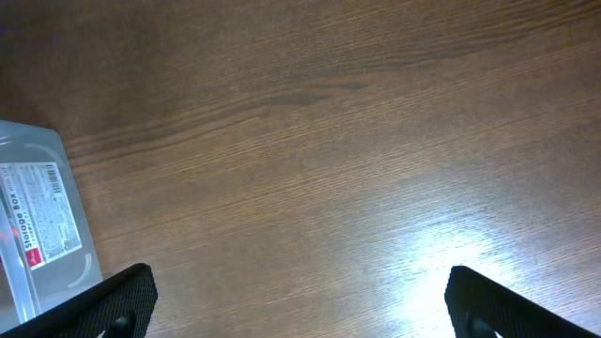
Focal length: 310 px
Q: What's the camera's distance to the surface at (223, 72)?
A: 296 millimeters.
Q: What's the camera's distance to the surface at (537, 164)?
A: 307 millimeters.
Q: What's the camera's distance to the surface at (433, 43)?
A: 299 millimeters.
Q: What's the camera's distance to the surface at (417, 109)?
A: 302 millimeters.
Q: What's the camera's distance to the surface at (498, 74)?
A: 302 millimeters.
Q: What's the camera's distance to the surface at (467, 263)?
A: 311 millimeters.
